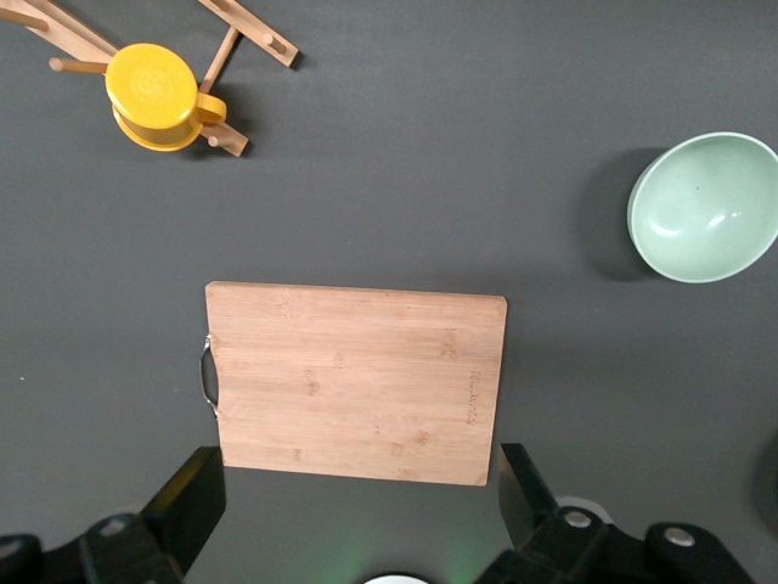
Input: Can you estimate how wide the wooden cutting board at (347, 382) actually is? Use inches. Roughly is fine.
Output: 13 in.
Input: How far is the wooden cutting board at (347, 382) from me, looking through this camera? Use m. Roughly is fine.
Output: 0.54 m.
